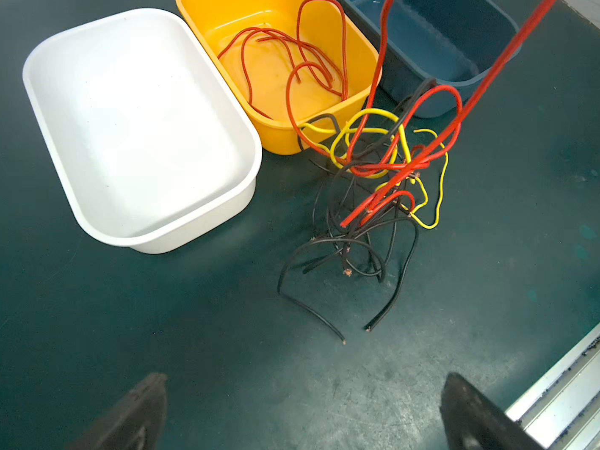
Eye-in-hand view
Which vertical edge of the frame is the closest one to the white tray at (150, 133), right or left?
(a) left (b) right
(a) left
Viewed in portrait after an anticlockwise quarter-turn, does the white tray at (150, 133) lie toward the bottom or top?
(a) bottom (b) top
(a) bottom
